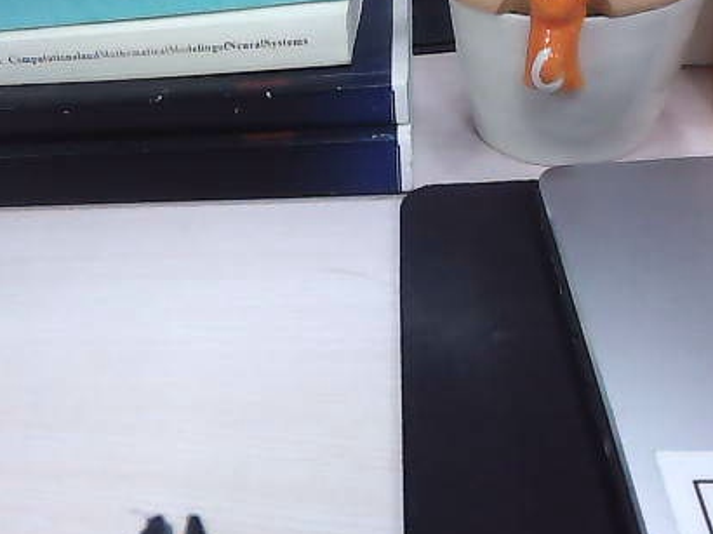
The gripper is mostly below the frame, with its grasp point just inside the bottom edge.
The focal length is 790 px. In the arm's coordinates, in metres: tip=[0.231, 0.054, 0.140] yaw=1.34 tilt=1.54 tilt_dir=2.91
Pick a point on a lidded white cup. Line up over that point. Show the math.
Lidded white cup: at (574, 32)
Going straight down, the gripper lands: below the image
Gap right in the image: about 0.118 m
Gap up in the image: about 0.227 m
Image right, in the arm's axes = (cos(yaw), sin(yaw)) = (cos(1.34), sin(1.34)) = (0.229, 0.973)
Image up, in the arm's axes = (-sin(yaw), cos(yaw)) = (-0.973, 0.229)
Move = gap right * image right + gap up * image up = 0.118 * (0.229, 0.973) + 0.227 * (-0.973, 0.229) = (-0.194, 0.167) m
Goal = tip + move = (0.231, 0.054) + (-0.194, 0.167) = (0.037, 0.221) m
Distance to move = sqrt((-0.194)^2 + 0.167^2) = 0.256 m
Lined up before the move (within 0.02 m)? 0.256 >= 0.02, so no
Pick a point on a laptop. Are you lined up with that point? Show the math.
Laptop: at (689, 329)
Going straight down, the gripper lands: below the image
Gap right in the image: about 0.131 m
Gap up in the image: about 0.139 m
Image right, in the arm's axes = (cos(yaw), sin(yaw)) = (cos(1.34), sin(1.34)) = (0.229, 0.973)
Image up, in the arm's axes = (-sin(yaw), cos(yaw)) = (-0.973, 0.229)
Move = gap right * image right + gap up * image up = 0.131 * (0.229, 0.973) + 0.139 * (-0.973, 0.229) = (-0.105, 0.159) m
Goal = tip + move = (0.231, 0.054) + (-0.105, 0.159) = (0.126, 0.213) m
Distance to move = sqrt((-0.105)^2 + 0.159^2) = 0.191 m
Lined up (within 0.02 m)? 0.191 >= 0.02, so no
